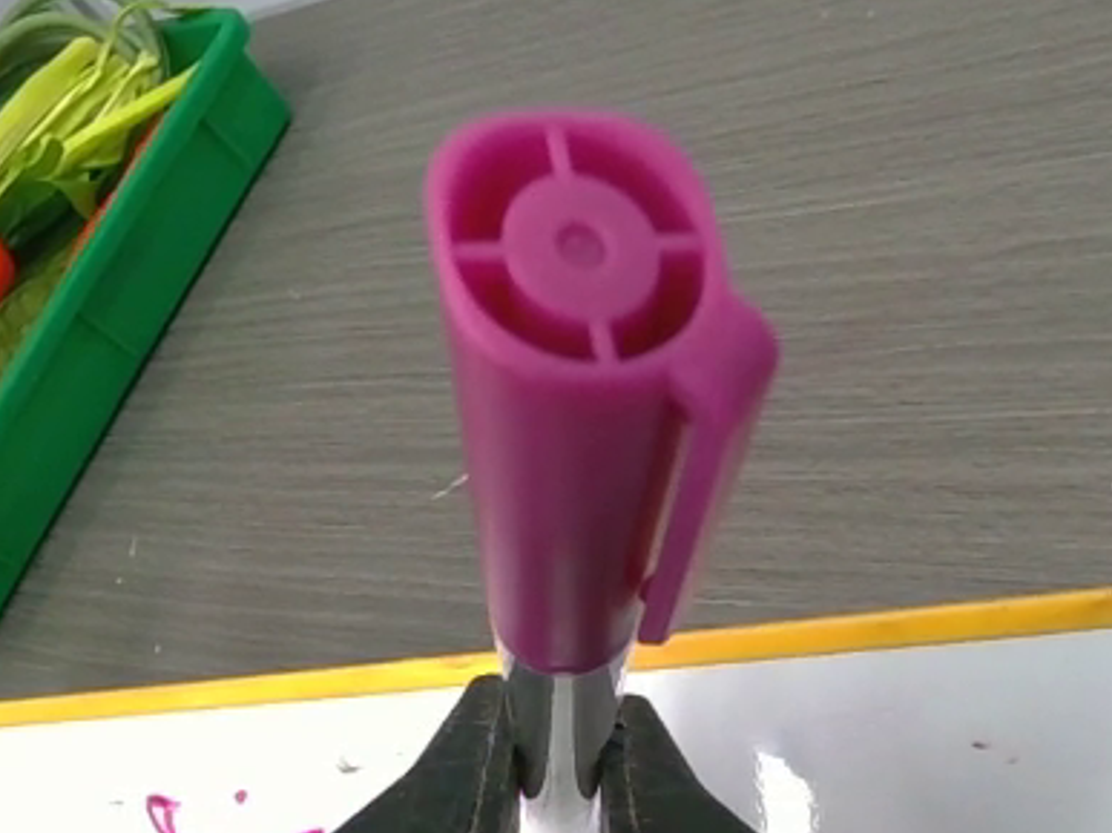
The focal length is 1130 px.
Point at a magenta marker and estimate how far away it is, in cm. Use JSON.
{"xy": [578, 380], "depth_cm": 5.3}
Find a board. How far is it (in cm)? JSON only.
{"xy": [1009, 754], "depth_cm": 17.2}
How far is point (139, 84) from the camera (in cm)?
59.6
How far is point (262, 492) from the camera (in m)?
0.496
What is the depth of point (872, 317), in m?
0.379
